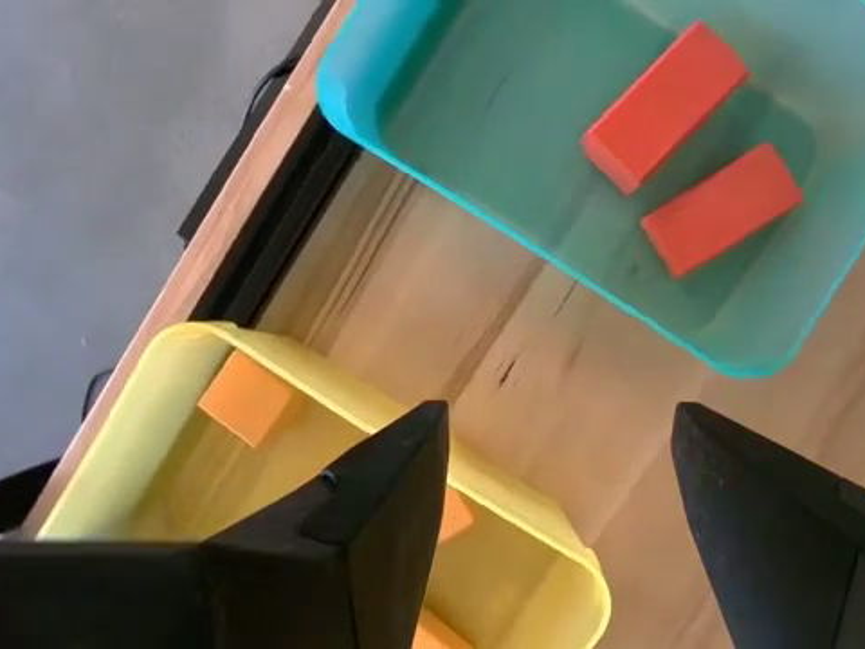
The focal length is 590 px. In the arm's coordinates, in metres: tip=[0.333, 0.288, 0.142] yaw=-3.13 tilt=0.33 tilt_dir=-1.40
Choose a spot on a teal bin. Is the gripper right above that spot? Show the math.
Teal bin: at (467, 87)
Spot straight below the gripper: (560, 365)
Gap right in the image ≈ -0.040 m
Gap up in the image ≈ 0.121 m
Image right, in the arm's axes = (cos(yaw), sin(yaw)) = (cos(-3.13), sin(-3.13)) = (-1.000, -0.012)
Image up, in the arm's axes = (-sin(yaw), cos(yaw)) = (0.012, -1.000)
Move = gap right × image right + gap up × image up = -0.040 × (-1.000, -0.012) + 0.121 × (0.012, -1.000) = (0.041, -0.121) m
Goal = tip + move = (0.333, 0.288) + (0.041, -0.121) = (0.374, 0.167) m
Distance to move = √(0.041² + (-0.121)²) = 0.128 m
Lined up (within 0.02 m)? 0.128 ≥ 0.02, so no
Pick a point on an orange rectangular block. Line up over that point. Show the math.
Orange rectangular block: at (247, 399)
Spot straight below the gripper: (560, 365)
Gap right in the image ≈ -0.126 m
Gap up in the image ≈ -0.012 m
Image right, in the arm's axes = (cos(yaw), sin(yaw)) = (cos(-3.13), sin(-3.13)) = (-1.000, -0.012)
Image up, in the arm's axes = (-sin(yaw), cos(yaw)) = (0.012, -1.000)
Move = gap right × image right + gap up × image up = -0.126 × (-1.000, -0.012) + (-0.012) × (0.012, -1.000) = (0.126, 0.014) m
Goal = tip + move = (0.333, 0.288) + (0.126, 0.014) = (0.459, 0.302) m
Distance to move = √(0.126² + 0.014²) = 0.127 m
Lined up already (within 0.02 m)? 0.127 ≥ 0.02, so no
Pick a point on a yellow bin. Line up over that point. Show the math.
Yellow bin: at (172, 478)
Spot straight below the gripper: (560, 365)
Gap right in the image ≈ -0.178 m
Gap up in the image ≈ -0.052 m
Image right, in the arm's axes = (cos(yaw), sin(yaw)) = (cos(-3.13), sin(-3.13)) = (-1.000, -0.012)
Image up, in the arm's axes = (-sin(yaw), cos(yaw)) = (0.012, -1.000)
Move = gap right × image right + gap up × image up = -0.178 × (-1.000, -0.012) + (-0.052) × (0.012, -1.000) = (0.177, 0.054) m
Goal = tip + move = (0.333, 0.288) + (0.177, 0.054) = (0.510, 0.342) m
Distance to move = √(0.177² + 0.054²) = 0.185 m
Lined up already (within 0.02 m)? 0.185 ≥ 0.02, so no
